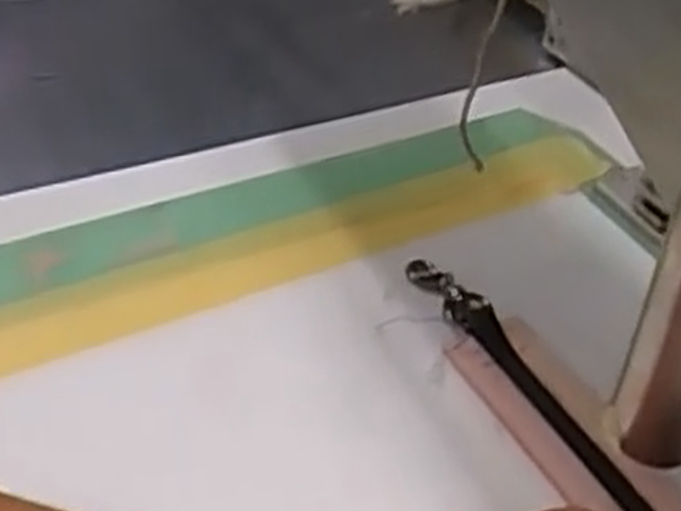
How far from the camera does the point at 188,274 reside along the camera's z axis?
52.2cm

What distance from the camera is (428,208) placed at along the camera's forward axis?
582 mm

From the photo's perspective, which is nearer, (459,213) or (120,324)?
(120,324)

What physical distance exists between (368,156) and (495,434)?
0.20 meters

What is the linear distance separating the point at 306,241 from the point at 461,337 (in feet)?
0.30

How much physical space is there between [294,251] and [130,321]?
85mm

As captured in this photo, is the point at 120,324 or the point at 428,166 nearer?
the point at 120,324

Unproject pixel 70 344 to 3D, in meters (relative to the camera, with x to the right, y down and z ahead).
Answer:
(-0.119, 0.038, 0.500)

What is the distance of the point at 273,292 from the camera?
0.52m

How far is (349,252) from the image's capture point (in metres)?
0.55

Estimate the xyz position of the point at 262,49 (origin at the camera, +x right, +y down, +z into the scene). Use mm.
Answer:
(-52, -137, 739)

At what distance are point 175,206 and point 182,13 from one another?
0.695 ft

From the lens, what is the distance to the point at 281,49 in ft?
2.41

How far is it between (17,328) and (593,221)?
29.4cm

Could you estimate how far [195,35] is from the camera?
0.73 metres

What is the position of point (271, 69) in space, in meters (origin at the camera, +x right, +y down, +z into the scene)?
(-0.046, -0.124, 0.741)

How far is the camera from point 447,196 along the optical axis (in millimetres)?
590

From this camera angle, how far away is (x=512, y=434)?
477 millimetres

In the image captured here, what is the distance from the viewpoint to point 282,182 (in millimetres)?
594

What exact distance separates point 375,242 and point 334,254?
26 mm
